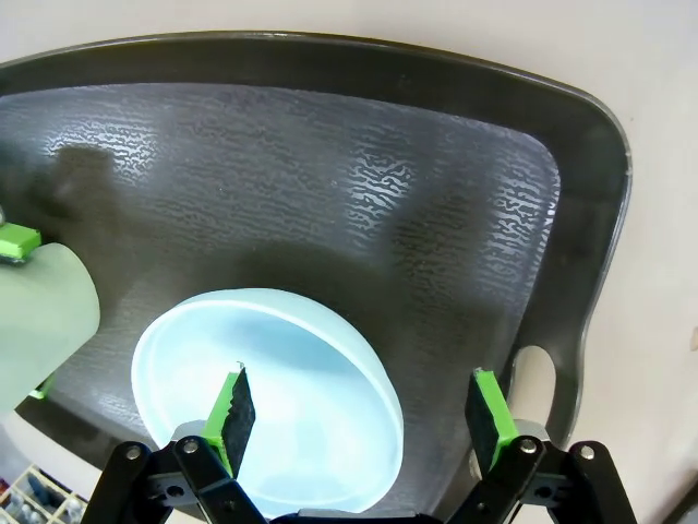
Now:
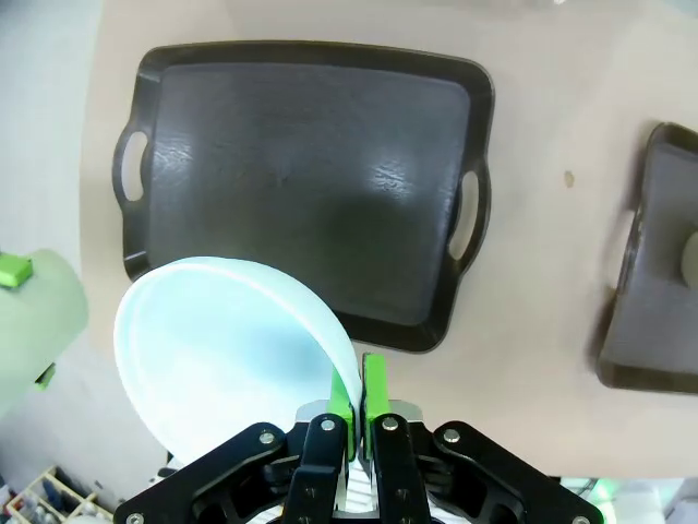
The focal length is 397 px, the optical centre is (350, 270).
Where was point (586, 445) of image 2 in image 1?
out of view
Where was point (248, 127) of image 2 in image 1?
[97, 215]
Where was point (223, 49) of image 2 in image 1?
[41, 68]
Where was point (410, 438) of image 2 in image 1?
on the gripper
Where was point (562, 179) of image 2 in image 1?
[688, 338]
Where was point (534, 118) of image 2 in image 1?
[674, 226]
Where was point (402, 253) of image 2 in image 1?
hidden
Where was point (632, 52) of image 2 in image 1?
out of view
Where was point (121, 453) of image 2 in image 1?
hidden
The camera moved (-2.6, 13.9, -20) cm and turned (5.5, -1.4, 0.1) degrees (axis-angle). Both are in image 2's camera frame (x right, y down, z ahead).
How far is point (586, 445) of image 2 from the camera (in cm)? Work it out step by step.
In image 1: out of view, so can't triangulate
Depth ≈ 40.6 cm
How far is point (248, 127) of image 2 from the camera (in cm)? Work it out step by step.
In image 1: (97, 215)
Lens distortion: too large to triangulate
Depth ≈ 39.0 cm
